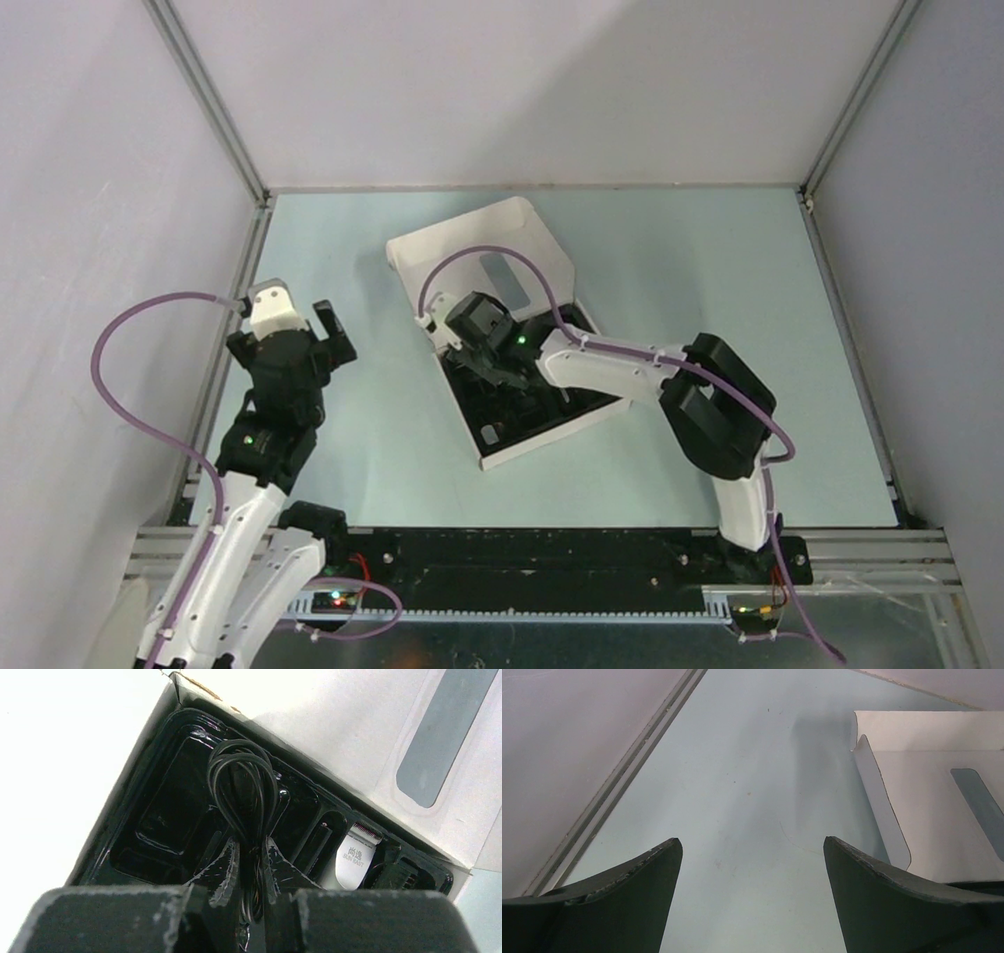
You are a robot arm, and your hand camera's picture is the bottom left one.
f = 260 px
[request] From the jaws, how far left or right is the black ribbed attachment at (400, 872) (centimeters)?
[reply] right 11.9 centimeters
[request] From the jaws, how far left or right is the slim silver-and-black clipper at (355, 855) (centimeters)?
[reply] right 8.0 centimeters
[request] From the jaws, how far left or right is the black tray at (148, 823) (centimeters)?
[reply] left 7.0 centimeters
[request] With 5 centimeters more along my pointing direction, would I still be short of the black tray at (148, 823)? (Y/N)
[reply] N
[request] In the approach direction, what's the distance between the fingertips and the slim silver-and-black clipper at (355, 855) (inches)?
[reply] 0.7 inches
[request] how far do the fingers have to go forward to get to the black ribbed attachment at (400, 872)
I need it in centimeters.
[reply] 1.0 centimeters
